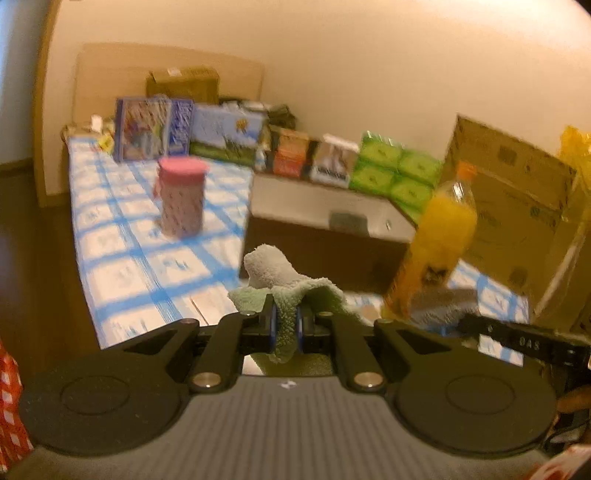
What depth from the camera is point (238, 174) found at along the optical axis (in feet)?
2.99

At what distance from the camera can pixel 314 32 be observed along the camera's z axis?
4.779 feet

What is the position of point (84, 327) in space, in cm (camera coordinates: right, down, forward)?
(-76.2, 34.7, 77.5)

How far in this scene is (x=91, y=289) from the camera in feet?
1.06

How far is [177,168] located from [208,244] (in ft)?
0.49

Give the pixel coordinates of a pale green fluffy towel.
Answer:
(286, 286)

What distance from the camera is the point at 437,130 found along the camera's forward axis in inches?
44.85

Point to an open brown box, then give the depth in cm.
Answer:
[325,240], 40.8 cm

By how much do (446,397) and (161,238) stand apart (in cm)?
51.5

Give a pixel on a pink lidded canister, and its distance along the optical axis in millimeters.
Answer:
(181, 201), 463 millimeters

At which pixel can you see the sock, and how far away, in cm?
(443, 305), 25.4 cm

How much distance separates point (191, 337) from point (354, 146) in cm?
90.6

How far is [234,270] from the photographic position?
1.486ft

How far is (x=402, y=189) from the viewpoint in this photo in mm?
794

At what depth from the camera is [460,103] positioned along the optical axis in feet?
3.32

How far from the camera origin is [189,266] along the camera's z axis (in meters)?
0.43

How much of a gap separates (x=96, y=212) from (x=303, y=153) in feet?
2.32

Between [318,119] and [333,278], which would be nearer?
[333,278]

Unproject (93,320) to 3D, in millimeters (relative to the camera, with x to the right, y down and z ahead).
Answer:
(-260, 115, 286)

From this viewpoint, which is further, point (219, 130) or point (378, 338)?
point (219, 130)

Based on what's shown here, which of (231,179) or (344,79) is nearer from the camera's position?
(231,179)
